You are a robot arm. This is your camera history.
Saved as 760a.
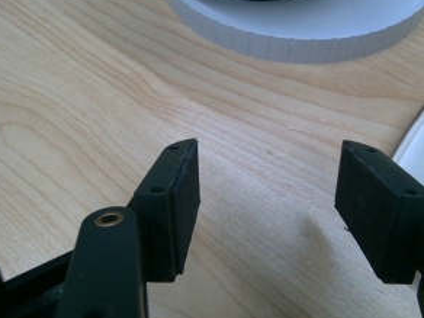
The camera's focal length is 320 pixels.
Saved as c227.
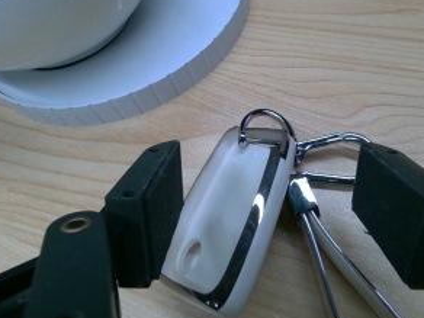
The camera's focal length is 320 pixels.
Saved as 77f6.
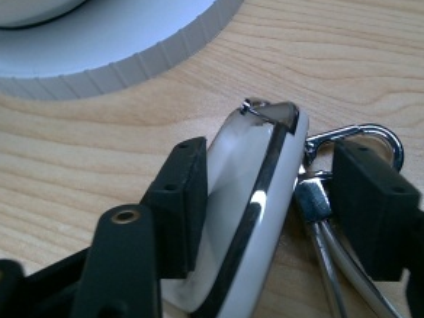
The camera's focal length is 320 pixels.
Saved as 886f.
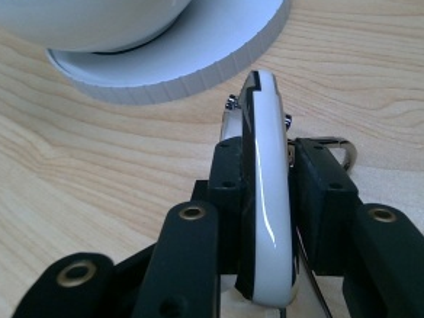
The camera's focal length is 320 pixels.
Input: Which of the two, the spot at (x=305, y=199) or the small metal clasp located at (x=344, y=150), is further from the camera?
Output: the small metal clasp located at (x=344, y=150)
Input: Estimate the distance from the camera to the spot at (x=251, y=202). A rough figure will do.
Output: 0.08 metres
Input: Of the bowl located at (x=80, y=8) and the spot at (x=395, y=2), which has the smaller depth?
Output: the bowl located at (x=80, y=8)
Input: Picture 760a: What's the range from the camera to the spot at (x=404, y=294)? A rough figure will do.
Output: 0.10 metres
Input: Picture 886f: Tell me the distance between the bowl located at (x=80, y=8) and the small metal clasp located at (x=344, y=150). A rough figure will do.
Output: 0.13 metres
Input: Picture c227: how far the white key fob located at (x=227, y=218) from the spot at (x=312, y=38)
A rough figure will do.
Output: 0.11 metres
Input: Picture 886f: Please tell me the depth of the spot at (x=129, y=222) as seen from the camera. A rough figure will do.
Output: 0.15 metres
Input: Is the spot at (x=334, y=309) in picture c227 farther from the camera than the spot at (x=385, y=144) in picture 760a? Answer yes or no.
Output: no
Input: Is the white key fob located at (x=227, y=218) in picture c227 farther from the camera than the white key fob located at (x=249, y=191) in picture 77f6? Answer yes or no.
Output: yes
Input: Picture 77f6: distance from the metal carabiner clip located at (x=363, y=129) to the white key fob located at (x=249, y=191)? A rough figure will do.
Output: 0.05 metres
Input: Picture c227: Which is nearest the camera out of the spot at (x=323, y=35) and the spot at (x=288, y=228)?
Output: the spot at (x=288, y=228)
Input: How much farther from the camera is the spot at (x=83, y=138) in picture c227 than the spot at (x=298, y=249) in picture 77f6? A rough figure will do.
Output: 0.06 metres
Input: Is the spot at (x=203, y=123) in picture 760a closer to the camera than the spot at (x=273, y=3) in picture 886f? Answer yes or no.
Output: yes
